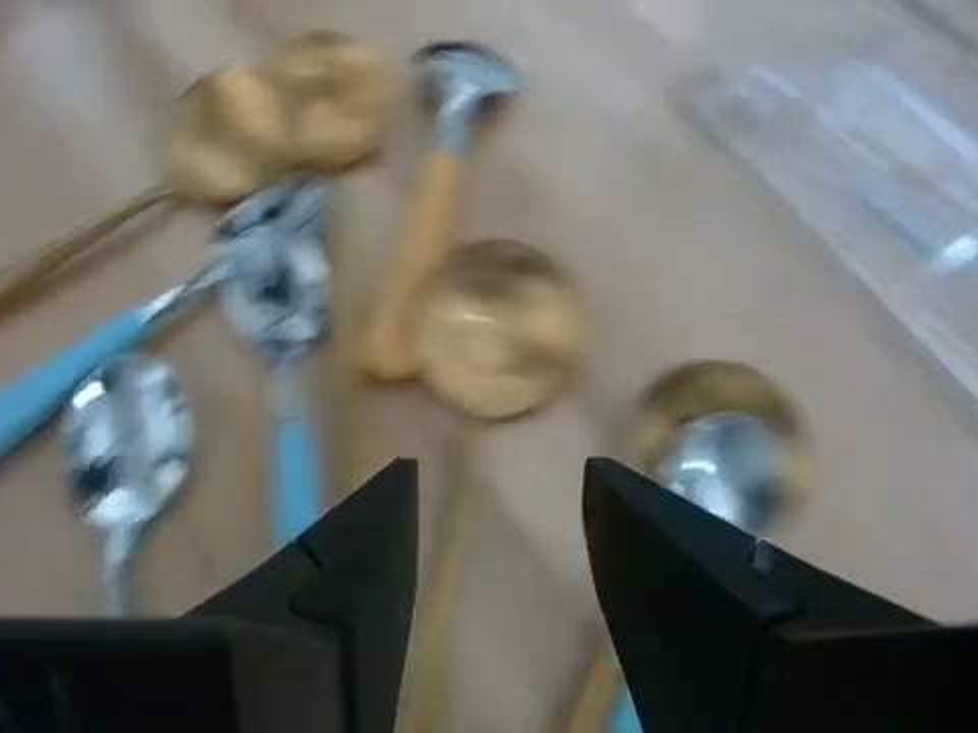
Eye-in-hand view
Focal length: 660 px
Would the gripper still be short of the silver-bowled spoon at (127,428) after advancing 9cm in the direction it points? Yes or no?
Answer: no
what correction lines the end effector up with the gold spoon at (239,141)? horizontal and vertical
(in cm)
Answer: left: 7.4cm / up: 5.0cm
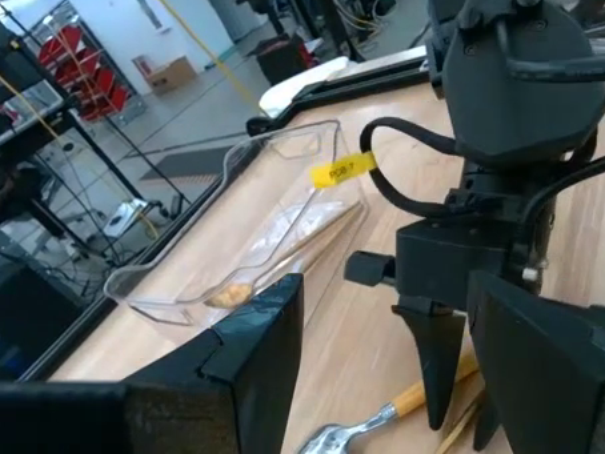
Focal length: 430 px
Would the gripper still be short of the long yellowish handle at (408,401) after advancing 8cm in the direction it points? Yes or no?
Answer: yes
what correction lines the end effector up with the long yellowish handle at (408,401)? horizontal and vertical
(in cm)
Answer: right: 3.6cm / down: 15.8cm
